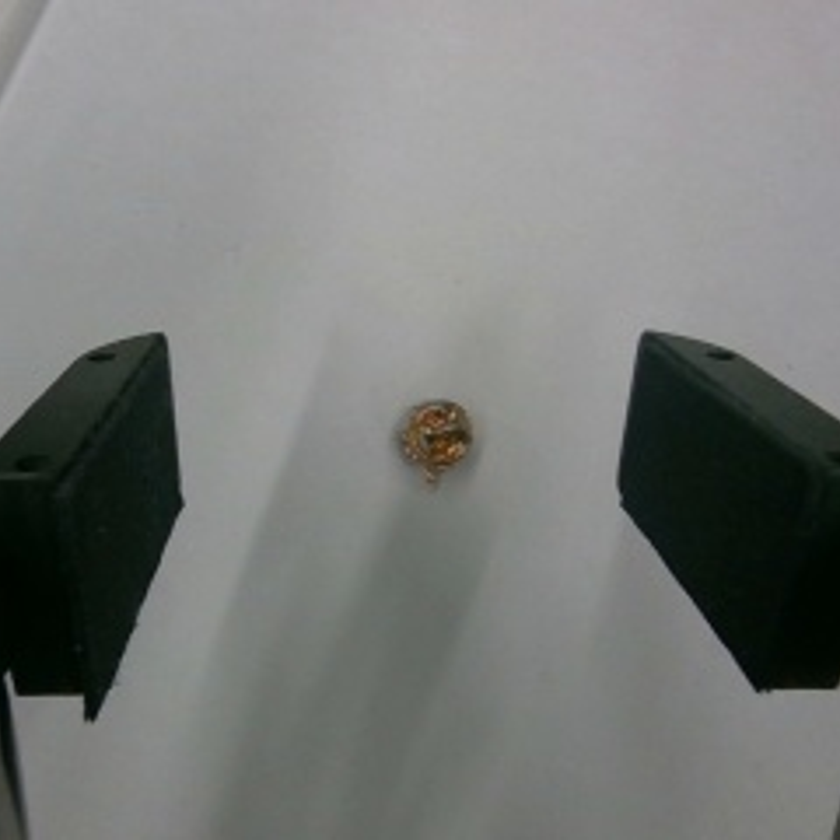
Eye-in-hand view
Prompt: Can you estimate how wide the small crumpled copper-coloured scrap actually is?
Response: 1.4 cm

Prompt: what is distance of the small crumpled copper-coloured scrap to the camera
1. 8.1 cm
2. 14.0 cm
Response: 2

